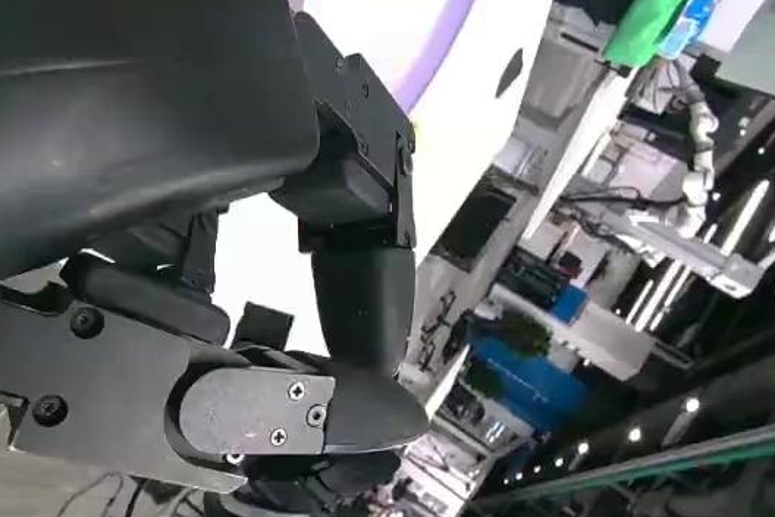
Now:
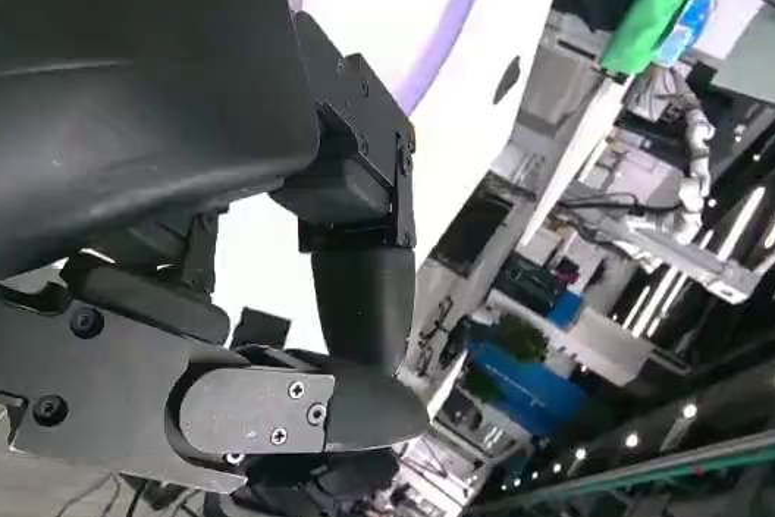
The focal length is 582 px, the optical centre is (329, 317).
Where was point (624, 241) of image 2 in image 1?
[627, 235]
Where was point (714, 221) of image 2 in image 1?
[717, 214]
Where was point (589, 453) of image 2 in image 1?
[591, 447]
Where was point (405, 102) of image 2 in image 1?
[405, 100]
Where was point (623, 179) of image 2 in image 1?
[626, 173]
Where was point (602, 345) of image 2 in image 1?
[605, 340]
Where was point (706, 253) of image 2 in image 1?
[710, 247]
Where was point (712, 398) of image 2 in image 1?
[715, 393]
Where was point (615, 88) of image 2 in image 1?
[619, 81]
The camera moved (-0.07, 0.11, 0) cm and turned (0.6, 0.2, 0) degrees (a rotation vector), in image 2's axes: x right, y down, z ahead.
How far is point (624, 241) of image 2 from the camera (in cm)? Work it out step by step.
Match in image 1: (627, 235)
Lens distortion: small
Corrected for the turn = (627, 235) rotated by (-0.6, -0.2, 0) degrees = (624, 241)
Disparity in x = 624 - 624 = 0 px, too small to triangulate
Depth ~ 228.1 cm
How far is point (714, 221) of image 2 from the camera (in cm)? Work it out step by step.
Match in image 1: (717, 214)
Lens distortion: small
Corrected for the turn = (717, 214) rotated by (-0.6, -0.2, 0) degrees = (713, 221)
Disparity in x = 713 - 714 = -1 px, too small to triangulate
Depth ~ 517.5 cm
